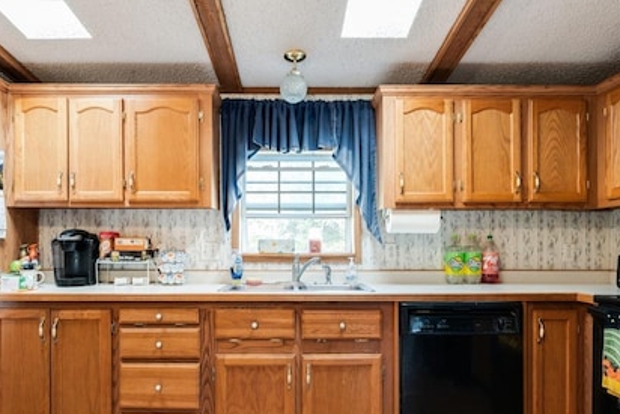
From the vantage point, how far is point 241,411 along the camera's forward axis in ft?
8.51

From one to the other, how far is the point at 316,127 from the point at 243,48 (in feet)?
2.40

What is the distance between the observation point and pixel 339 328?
2.64 meters

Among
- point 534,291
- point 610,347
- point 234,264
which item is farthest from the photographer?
point 234,264

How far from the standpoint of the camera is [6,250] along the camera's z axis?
2941mm

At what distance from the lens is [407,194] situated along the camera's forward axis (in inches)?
118

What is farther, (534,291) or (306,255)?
(306,255)

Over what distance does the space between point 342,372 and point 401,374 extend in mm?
306

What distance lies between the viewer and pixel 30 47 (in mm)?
2774

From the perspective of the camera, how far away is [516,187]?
3014mm

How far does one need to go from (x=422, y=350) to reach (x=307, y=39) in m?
1.73

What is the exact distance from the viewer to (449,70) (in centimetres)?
303

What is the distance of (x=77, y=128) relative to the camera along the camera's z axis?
9.83 ft

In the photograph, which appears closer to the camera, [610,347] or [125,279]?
[610,347]

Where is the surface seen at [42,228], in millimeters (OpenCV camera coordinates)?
(-1762, 143, 3301)

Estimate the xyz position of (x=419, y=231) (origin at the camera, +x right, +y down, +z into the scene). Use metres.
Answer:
(0.68, 0.15, 3.14)

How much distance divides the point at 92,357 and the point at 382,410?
156 centimetres

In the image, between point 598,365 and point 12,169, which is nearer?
point 598,365

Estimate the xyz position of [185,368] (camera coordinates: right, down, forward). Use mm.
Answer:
(-655, 852, 2605)

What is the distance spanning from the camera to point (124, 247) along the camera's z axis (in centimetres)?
313

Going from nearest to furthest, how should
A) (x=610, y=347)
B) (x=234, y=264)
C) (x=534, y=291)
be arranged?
(x=610, y=347)
(x=534, y=291)
(x=234, y=264)

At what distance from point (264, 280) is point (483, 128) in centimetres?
165

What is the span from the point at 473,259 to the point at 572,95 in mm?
1132
